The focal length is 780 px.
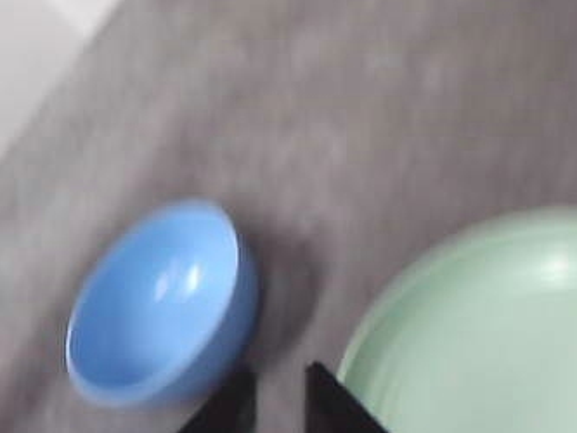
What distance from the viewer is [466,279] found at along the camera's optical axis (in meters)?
0.40

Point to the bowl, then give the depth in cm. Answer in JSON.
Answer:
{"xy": [163, 303], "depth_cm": 53.7}

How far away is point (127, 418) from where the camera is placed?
1.681ft

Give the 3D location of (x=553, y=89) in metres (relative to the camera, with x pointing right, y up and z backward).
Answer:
(0.155, 0.075, -0.460)

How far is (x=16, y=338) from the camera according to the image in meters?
0.64

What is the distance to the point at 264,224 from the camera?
542mm

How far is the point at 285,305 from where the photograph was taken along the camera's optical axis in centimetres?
48.8

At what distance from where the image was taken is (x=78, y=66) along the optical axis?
2.883ft

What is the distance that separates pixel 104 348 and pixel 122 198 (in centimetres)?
18.8

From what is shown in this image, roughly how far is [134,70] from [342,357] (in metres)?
0.46

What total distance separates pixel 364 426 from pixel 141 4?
0.84 m

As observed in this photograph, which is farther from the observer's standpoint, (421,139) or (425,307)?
(421,139)

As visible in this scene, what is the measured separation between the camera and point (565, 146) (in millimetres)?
433

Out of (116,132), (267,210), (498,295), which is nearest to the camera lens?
(498,295)

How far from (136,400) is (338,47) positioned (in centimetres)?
31.6

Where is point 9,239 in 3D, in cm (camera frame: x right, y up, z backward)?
(-26.5, -2.2, -74.0)

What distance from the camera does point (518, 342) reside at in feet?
1.24

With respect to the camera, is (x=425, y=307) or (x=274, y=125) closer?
(x=425, y=307)
